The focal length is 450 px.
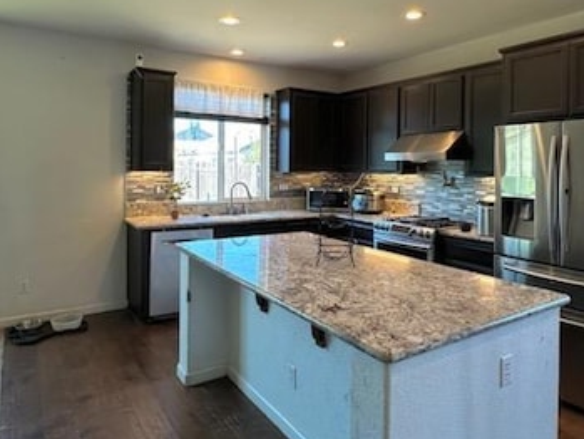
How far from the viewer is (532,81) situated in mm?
3203

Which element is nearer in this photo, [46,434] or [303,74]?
[46,434]

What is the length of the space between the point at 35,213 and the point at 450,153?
156 inches

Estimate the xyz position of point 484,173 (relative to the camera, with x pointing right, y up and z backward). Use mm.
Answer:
(1787, 451, -4180)

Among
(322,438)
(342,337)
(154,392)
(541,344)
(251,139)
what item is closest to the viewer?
(342,337)

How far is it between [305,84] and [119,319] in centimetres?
353

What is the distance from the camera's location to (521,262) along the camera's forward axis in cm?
326

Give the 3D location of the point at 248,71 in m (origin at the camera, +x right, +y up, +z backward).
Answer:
(-0.53, 1.83, -5.35)

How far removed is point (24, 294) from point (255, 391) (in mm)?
2662

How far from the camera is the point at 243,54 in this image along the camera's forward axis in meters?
4.98

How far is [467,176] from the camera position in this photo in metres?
4.52

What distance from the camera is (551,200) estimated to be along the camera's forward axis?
3.03 meters

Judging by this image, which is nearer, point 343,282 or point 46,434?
point 343,282

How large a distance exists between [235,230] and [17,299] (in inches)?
82.7

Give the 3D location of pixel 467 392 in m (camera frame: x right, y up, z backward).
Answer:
(0.64, -0.62, -1.75)

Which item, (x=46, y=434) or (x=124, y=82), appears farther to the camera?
(x=124, y=82)

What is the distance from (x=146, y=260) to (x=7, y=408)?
165 centimetres

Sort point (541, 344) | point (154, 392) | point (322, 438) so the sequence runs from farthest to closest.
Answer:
point (154, 392) > point (322, 438) > point (541, 344)

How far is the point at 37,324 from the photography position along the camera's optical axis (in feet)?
13.9

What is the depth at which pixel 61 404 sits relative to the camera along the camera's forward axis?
3020 mm

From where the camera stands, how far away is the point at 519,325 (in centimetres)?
191

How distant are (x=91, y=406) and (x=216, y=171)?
294 centimetres

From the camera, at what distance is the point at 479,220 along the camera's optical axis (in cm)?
401
